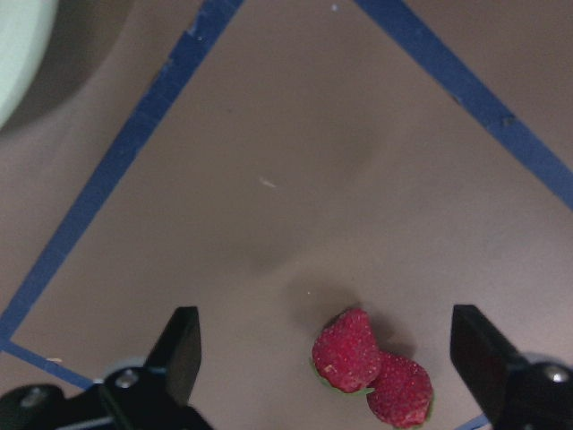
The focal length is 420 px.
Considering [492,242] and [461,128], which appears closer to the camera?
[461,128]

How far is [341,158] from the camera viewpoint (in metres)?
0.16

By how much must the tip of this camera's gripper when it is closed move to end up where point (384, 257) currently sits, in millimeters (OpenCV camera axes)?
(28, -20, 21)

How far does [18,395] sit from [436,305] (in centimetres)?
16.2

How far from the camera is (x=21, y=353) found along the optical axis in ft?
0.73

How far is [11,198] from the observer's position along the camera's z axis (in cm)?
17.2

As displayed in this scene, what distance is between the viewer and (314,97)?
0.481ft

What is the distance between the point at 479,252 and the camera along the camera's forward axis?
0.580 ft

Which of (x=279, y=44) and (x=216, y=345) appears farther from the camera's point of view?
(x=216, y=345)

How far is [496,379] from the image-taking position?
11.1cm

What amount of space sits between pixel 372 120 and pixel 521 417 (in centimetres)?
10.2

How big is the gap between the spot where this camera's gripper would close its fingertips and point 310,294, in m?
0.03

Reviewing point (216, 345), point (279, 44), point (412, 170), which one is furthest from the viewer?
point (216, 345)

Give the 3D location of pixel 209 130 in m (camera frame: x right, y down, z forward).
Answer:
(-0.031, -0.031, 0.154)

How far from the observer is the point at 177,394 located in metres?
0.12

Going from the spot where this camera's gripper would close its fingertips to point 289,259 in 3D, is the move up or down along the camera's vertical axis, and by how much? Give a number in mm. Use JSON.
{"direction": "up", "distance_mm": 19}

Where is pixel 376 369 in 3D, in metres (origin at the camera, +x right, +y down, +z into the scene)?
(0.036, 0.069, 0.185)

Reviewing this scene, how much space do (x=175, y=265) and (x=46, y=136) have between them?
72 mm

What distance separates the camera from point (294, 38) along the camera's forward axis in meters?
0.14

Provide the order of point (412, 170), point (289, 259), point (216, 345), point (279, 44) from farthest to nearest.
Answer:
point (216, 345) → point (289, 259) → point (412, 170) → point (279, 44)

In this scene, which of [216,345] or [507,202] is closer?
[507,202]

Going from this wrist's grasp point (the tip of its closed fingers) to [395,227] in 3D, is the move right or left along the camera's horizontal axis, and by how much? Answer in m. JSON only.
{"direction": "right", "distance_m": 0.030}

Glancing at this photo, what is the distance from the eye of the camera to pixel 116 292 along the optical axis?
0.20m

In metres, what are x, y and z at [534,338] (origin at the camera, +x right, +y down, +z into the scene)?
(0.116, 0.060, 0.201)

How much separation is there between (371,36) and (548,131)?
73mm

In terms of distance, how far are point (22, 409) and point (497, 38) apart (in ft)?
0.54

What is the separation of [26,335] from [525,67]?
25.3 cm
